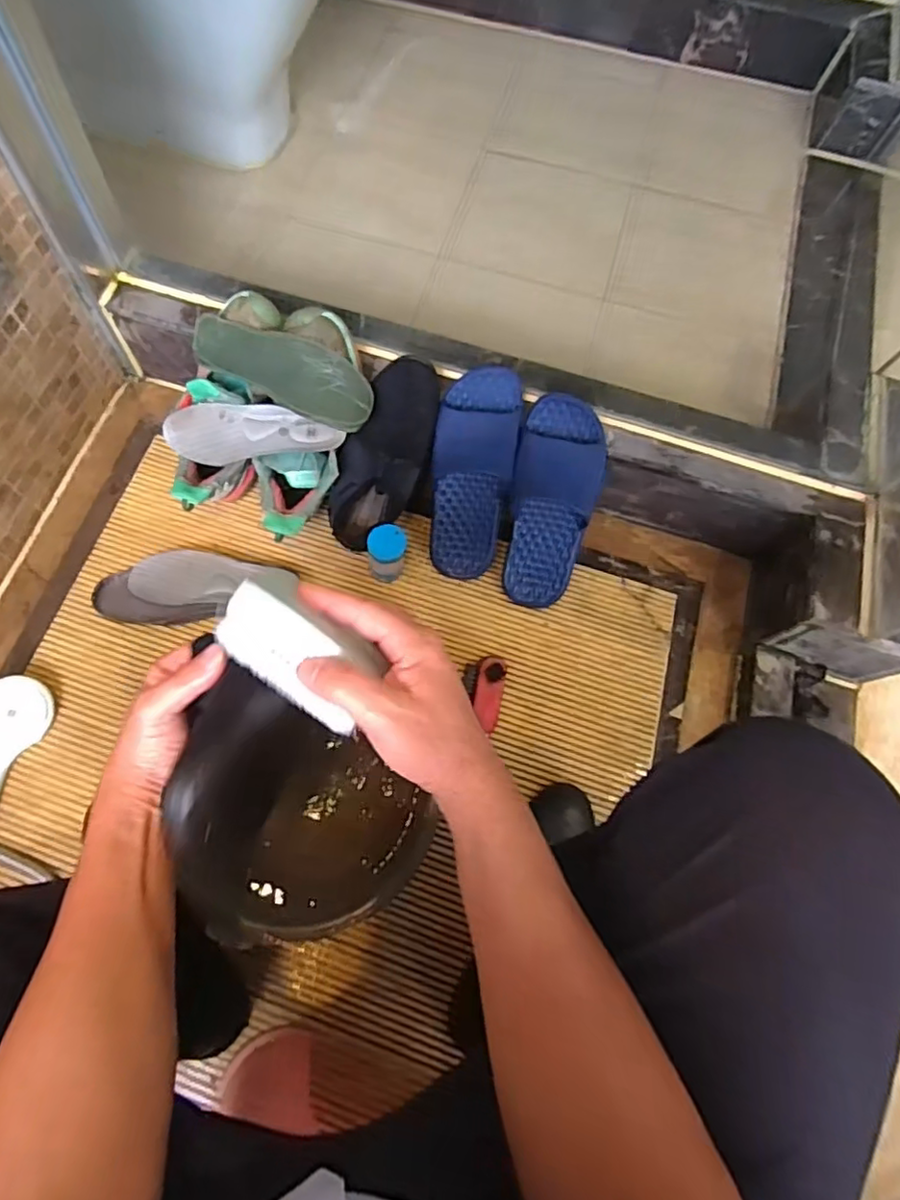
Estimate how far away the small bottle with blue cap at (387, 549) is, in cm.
83.8
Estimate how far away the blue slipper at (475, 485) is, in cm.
81.8
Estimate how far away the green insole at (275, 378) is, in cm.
78.5
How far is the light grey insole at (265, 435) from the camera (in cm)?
79.0
